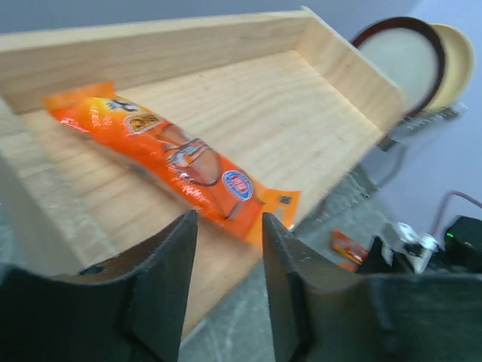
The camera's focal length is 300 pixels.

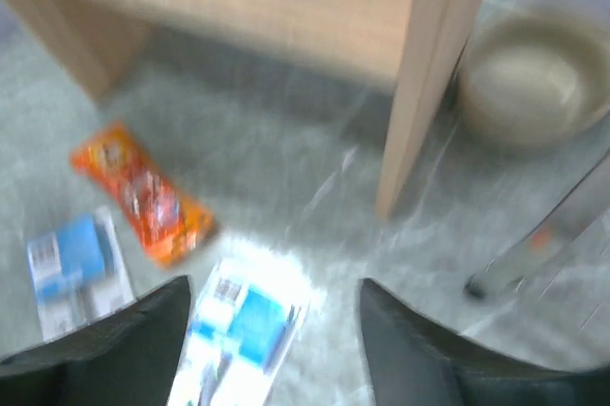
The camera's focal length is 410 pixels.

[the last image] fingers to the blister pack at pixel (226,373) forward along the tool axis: 0.06 metres
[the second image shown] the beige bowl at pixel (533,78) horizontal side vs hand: right
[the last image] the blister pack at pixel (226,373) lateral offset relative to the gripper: left 0.05 metres
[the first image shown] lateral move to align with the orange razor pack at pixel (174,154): left 0.04 metres
